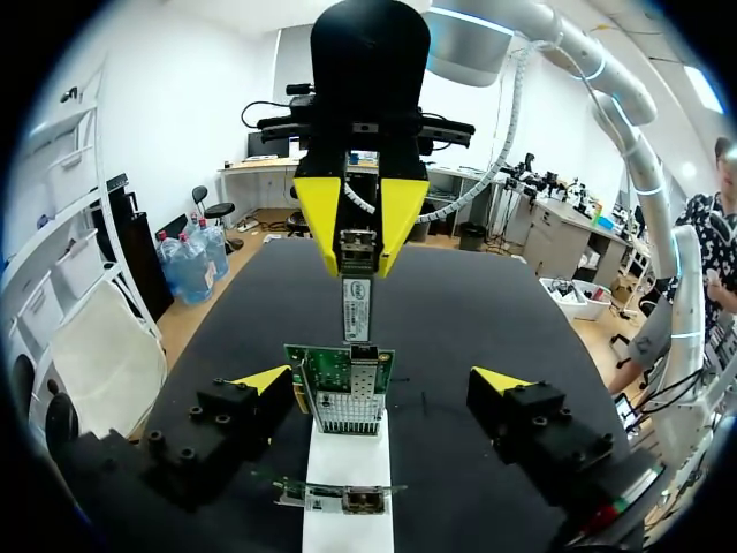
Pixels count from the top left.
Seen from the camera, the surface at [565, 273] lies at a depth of 5 ft.
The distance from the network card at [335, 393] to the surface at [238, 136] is 10 ft.
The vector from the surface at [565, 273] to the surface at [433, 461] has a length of 7 ft.
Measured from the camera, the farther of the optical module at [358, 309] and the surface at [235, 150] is the surface at [235, 150].
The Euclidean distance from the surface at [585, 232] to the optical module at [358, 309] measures 7 ft.
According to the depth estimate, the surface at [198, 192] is 5 ft from the camera.
